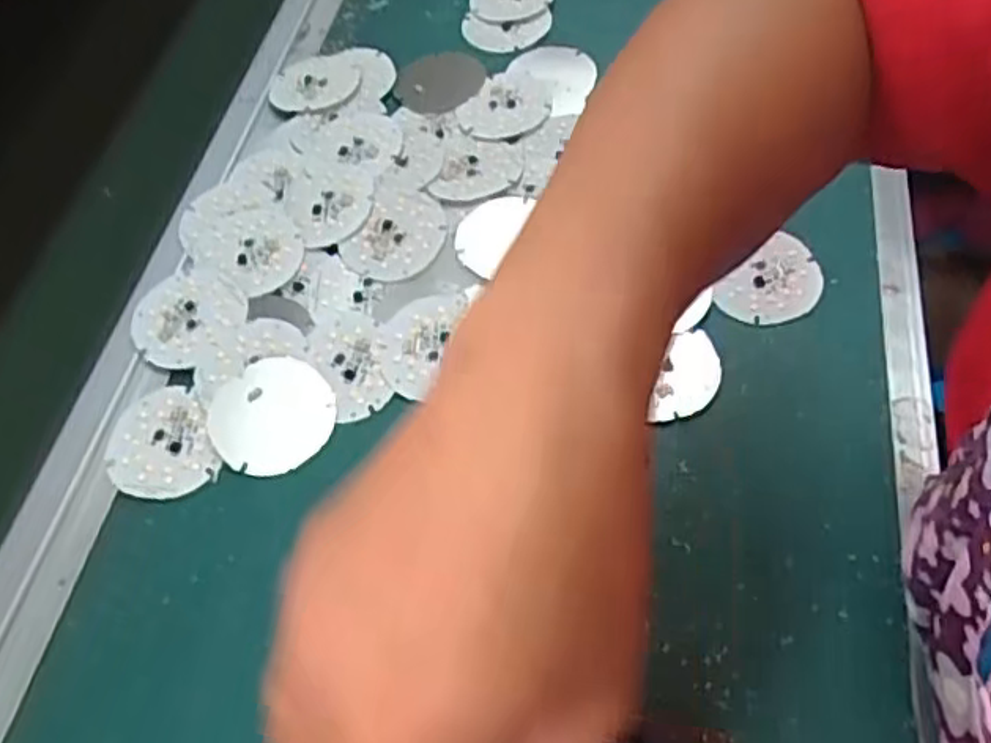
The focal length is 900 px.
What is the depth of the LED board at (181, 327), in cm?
48.2
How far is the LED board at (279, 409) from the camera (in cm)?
44.5
